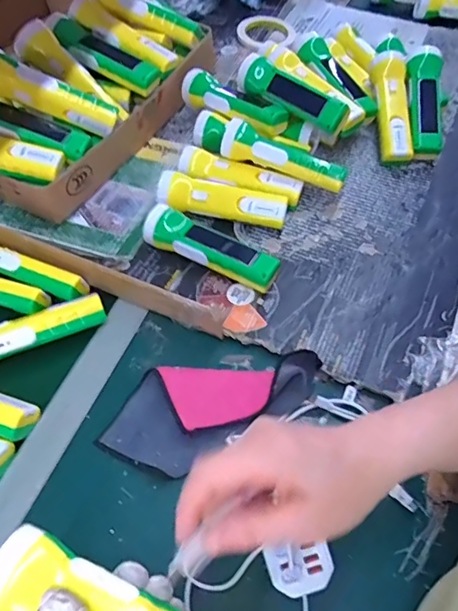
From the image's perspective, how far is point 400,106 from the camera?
27.08 inches

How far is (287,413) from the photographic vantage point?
47.6cm

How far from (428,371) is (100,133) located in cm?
49.7

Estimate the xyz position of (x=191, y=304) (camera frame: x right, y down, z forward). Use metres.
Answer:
(-0.040, -0.001, 0.517)

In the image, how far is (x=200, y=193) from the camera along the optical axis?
0.608 meters

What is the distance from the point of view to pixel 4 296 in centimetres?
55.4

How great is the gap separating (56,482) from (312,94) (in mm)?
558

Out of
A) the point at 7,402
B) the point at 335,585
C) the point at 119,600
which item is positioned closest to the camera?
the point at 119,600

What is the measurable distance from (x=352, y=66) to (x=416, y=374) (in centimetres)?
51.5

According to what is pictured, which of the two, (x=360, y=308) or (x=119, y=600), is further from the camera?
(x=360, y=308)

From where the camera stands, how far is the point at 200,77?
70.2 centimetres

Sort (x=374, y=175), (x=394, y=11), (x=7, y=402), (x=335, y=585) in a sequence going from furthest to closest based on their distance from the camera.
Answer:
(x=394, y=11) > (x=374, y=175) > (x=7, y=402) > (x=335, y=585)

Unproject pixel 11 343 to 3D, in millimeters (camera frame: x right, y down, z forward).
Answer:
(-236, 42, 520)

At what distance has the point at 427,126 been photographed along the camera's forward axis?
26.99 inches

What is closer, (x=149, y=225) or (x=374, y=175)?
(x=149, y=225)

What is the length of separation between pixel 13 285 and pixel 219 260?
9.53 inches

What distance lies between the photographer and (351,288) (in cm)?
57.1

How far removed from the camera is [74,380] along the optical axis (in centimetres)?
52.2

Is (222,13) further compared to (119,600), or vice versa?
(222,13)

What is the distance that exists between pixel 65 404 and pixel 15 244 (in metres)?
0.224

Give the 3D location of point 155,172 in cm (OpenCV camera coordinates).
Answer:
(-10.5, -19.1, 68.7)

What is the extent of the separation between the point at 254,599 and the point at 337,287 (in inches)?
13.22

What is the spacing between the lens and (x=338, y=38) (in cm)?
79.0
